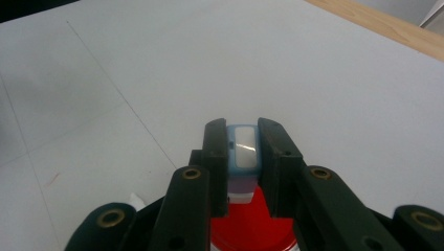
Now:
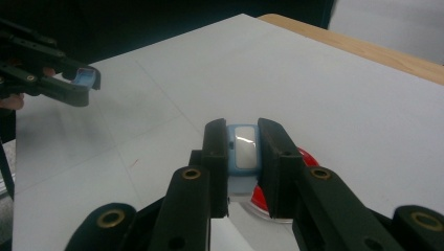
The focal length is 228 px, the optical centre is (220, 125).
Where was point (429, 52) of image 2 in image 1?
[407, 13]
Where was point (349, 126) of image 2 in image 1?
[338, 118]
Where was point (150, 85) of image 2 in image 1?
[83, 57]
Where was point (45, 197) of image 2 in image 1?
out of view
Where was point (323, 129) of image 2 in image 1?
[306, 123]
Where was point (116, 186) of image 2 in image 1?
[24, 218]
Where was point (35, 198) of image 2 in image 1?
out of view
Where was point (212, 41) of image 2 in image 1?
out of view
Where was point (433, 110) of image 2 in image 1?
[434, 96]
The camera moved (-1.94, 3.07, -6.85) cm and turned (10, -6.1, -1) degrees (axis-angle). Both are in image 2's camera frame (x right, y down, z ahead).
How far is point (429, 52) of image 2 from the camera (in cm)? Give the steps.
Match in image 1: (407, 13)
Lens distortion: small
Without the rotation = (407, 13) rotated by (-10, 6.1, 1) degrees = (438, 54)
Shift in x = 438 − 429 = 9 px, too small to triangulate
Depth ≈ 127.4 cm
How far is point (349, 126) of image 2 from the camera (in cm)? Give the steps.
Match in image 1: (338, 118)
Lens distortion: small
Without the rotation = (338, 118) rotated by (-10, 6.1, 1) degrees = (372, 161)
Shift in y = 161 − 126 = 35 px
Pixels from centre = 161 − 125 = 36 px
Depth = (focal length × move down − pixels from centre × move ahead) ÷ shift = (228 × 3.07 − 36 × (-6.85)) ÷ 35 = (699.96 − (-246.6)) ÷ 35 = 946.56 ÷ 35 = 27.0 cm
